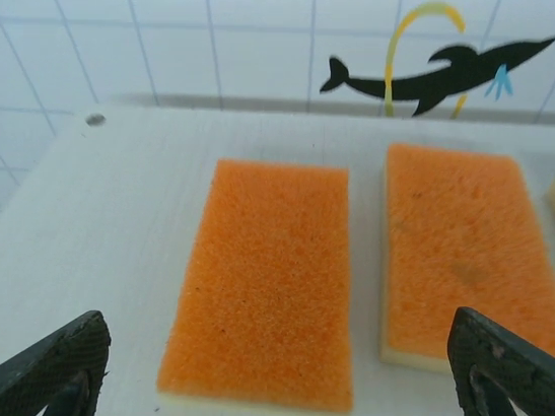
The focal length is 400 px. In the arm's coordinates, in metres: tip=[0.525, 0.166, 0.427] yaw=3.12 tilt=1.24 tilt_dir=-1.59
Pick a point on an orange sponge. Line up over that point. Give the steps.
Orange sponge: pixel (261, 332)
Where the gripper would land: (279, 397)
Error right in the image ≈ -0.006 m
Error up in the image ≈ 0.022 m
Image right, in the arm's axes = (cos(yaw), sin(yaw)) = (cos(3.12), sin(3.12)) = (-1.000, 0.022)
Image up, in the arm's axes = (-sin(yaw), cos(yaw)) = (-0.022, -1.000)
Move = error right · image right + error up · image up = -0.006 · (-1.000, 0.022) + 0.022 · (-0.022, -1.000) = (0.006, -0.022) m
Target = tip + move = (0.525, 0.166) + (0.006, -0.022) = (0.531, 0.144) m
Distance to move = √(0.006² + (-0.022)²) = 0.023 m
Lined up to begin with (within 0.02 m)? 0.023 ≥ 0.02, so no
